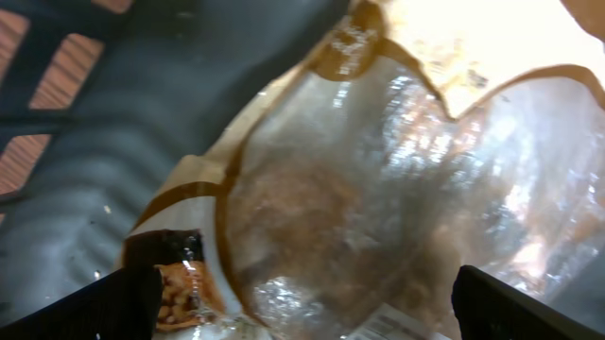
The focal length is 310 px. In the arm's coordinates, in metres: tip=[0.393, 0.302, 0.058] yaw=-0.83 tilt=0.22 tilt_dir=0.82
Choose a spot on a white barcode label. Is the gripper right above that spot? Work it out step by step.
White barcode label: at (393, 321)
Where the gripper would land: (301, 257)
Gap right in the picture ≈ 0.034 m
Gap up in the picture ≈ -0.021 m
Picture right, in the arm's axes = (cos(yaw), sin(yaw)) = (cos(-0.83), sin(-0.83)) = (0.675, -0.738)
Picture up, in the arm's axes = (-sin(yaw), cos(yaw)) = (0.738, 0.675)
Move = gap right × picture right + gap up × picture up = 0.034 × (0.675, -0.738) + (-0.021) × (0.738, 0.675) = (0.007, -0.039) m
Goal = tip + move = (0.393, 0.302) + (0.007, -0.039) = (0.400, 0.263) m
Distance to move = √(0.007² + (-0.039)²) = 0.040 m
Lined up (within 0.02 m)? 0.040 ≥ 0.02, so no
